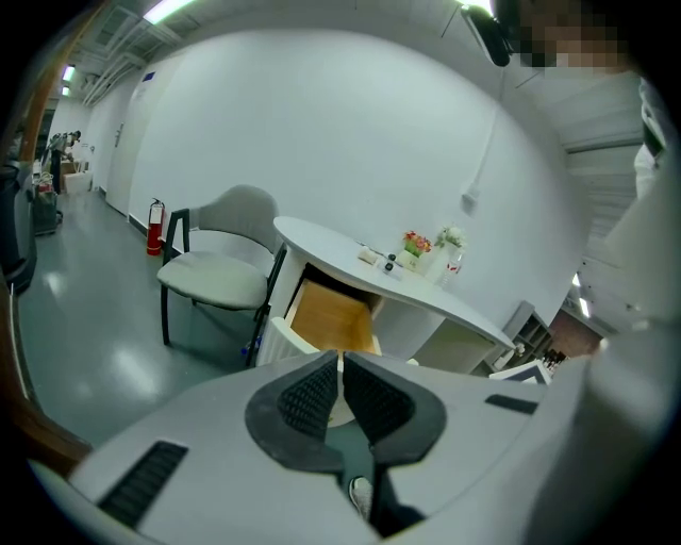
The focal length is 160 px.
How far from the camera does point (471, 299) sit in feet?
3.13

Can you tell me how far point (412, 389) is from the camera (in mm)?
54

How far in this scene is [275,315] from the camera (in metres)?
0.56

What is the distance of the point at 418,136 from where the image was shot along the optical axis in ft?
2.26

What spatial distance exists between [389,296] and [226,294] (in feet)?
1.80

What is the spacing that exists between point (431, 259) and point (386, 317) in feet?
1.54

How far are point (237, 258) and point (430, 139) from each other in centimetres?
140.2

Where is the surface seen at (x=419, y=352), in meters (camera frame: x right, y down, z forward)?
(0.443, 0.450, 0.777)

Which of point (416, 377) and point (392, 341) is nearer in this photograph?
point (416, 377)

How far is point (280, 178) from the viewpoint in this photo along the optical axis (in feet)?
2.68

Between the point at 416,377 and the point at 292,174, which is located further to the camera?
the point at 292,174

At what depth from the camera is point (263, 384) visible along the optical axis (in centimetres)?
5.7

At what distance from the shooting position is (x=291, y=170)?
80.0 centimetres

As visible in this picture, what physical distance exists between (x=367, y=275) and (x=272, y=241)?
2.051 ft

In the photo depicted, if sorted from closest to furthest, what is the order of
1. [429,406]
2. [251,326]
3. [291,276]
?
[429,406] < [291,276] < [251,326]

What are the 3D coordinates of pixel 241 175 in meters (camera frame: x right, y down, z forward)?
(-0.609, -0.599, 0.817)

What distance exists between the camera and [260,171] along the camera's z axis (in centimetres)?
80.8

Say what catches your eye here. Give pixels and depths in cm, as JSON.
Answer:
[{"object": "bottle", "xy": [452, 251], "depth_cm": 76.1}]
